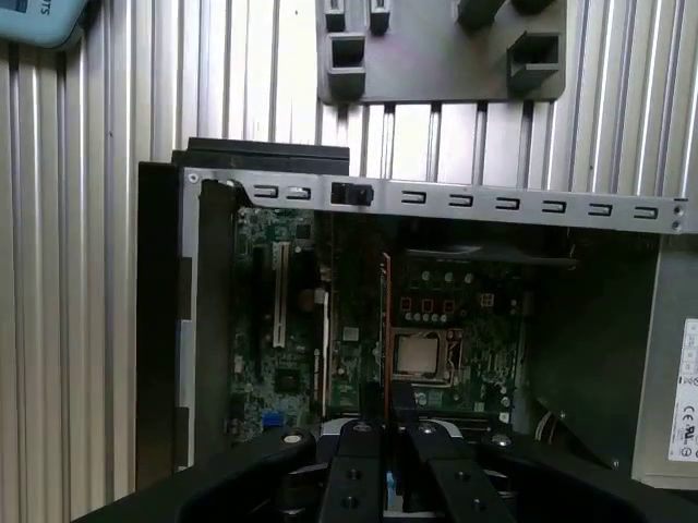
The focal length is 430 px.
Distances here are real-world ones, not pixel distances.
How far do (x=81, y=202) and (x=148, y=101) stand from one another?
10.4 cm

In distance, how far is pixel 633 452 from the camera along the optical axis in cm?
23.1

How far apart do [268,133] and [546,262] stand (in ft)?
0.817

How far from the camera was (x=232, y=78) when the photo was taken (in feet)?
1.182

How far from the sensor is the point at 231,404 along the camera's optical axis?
1.219ft

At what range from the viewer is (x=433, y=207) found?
20.1 cm

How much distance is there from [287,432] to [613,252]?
233 mm

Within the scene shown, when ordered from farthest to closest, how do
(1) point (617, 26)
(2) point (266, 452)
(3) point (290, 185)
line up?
(1) point (617, 26) → (3) point (290, 185) → (2) point (266, 452)

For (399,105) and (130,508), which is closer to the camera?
(130,508)

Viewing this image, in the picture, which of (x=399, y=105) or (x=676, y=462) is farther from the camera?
(x=399, y=105)

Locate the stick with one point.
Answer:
(384,327)

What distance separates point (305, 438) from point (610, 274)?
0.757ft

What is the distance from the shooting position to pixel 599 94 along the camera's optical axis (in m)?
0.362

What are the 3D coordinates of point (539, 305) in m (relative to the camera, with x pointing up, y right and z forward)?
(-0.033, 0.158, 0.358)

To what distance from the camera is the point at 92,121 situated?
1.188 ft

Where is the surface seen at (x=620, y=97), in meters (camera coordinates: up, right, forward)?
(0.143, 0.230, 0.362)

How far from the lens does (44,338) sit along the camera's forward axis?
38.1 centimetres

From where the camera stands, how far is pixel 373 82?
35.6cm
